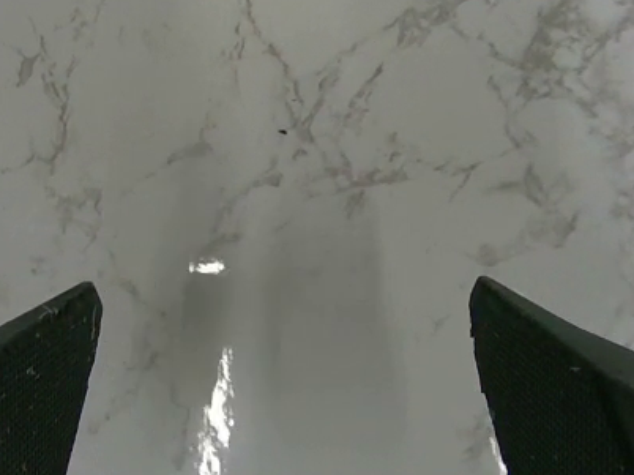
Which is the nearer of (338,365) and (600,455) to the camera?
(600,455)

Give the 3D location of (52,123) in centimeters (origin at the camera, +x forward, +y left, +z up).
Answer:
(21.2, 9.3, 4.0)

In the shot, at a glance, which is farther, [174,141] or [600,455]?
[174,141]

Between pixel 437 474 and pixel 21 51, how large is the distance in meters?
0.205

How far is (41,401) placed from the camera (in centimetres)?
11.5

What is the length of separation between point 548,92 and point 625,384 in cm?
14.7

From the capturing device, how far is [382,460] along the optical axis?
8.14 inches

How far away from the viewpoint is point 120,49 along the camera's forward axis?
0.698ft

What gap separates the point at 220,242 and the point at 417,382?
3.19 inches

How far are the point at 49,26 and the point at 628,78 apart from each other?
0.666 feet

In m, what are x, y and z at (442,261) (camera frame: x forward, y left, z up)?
(0.210, -0.042, -0.008)

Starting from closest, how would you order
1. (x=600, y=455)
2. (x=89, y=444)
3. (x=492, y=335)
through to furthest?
(x=600, y=455), (x=492, y=335), (x=89, y=444)

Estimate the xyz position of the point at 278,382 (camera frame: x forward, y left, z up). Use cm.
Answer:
(20.8, 1.3, -4.8)

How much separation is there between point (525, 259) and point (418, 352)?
0.048 m

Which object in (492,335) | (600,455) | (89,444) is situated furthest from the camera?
(89,444)

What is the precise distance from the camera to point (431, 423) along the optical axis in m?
0.207

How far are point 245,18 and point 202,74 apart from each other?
0.99 inches

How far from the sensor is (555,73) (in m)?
0.213

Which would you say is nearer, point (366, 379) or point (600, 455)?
point (600, 455)

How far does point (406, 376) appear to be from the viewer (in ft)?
0.683

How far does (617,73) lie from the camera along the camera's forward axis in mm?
213

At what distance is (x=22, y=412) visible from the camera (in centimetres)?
10.6

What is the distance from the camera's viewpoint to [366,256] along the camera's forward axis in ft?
0.688
